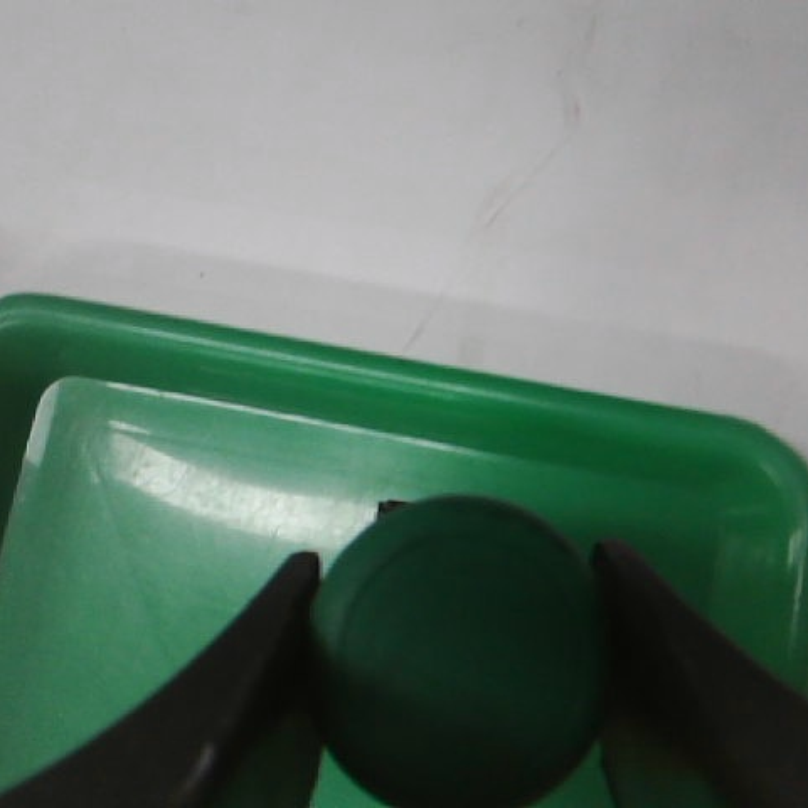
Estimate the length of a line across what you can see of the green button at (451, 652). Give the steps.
Physical size ~ 3.3 cm
Opposite edges: (317, 652), (603, 652)
Size in pixels = 603 - 317 = 286 px
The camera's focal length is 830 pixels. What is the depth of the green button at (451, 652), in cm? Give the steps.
Depth = focal length * physical size / size in pixels = 830 * 3.3 / 286 = 9.6 cm
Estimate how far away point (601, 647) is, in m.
0.098
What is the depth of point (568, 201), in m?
0.260
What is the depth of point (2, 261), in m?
0.267
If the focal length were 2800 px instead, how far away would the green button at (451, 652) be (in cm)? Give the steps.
Depth = focal length * physical size / size in pixels = 2800 * 3.3 / 286 = 32.3 cm
